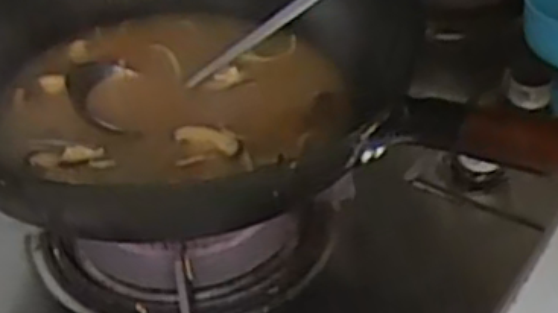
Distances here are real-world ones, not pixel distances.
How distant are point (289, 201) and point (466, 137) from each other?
0.341 feet

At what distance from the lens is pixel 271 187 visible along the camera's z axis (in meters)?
0.46

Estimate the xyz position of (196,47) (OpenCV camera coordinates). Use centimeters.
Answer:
(-6.0, -8.1, 67.9)

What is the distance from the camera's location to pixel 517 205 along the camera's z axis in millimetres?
656

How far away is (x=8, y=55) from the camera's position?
62.7 cm

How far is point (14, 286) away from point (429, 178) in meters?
0.30

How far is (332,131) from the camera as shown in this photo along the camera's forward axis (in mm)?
582

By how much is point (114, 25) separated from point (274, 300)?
0.815ft

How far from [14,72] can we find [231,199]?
0.799ft

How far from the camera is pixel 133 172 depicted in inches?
22.14

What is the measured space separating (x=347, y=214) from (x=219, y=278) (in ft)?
0.37

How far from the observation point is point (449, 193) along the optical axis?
0.67 metres

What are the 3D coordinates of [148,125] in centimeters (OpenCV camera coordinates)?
(-8.5, -2.0, 60.6)

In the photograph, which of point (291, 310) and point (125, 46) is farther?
point (125, 46)

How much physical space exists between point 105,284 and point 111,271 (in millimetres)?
11

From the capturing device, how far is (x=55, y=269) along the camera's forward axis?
2.015ft

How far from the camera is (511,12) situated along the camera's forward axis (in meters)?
0.85

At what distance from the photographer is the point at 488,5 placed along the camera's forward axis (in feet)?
2.77

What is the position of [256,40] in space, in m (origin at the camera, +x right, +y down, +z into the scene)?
(-0.015, -0.081, 0.633)
